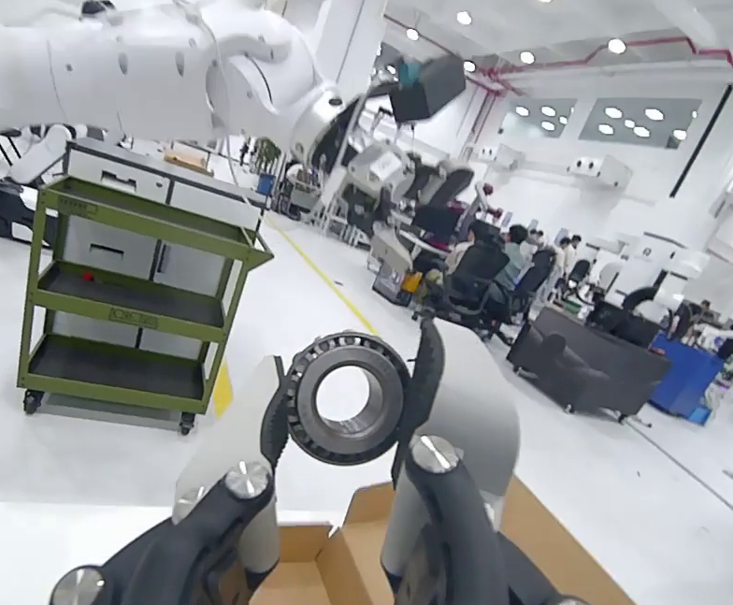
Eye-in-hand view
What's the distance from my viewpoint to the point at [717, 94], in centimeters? 549.8 cm
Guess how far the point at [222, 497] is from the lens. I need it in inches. 3.1 in
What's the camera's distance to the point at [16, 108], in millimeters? 383 mm
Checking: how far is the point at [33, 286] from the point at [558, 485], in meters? 2.517 m
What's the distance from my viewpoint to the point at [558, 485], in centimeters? 233.6 cm
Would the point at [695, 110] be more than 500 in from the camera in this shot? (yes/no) no
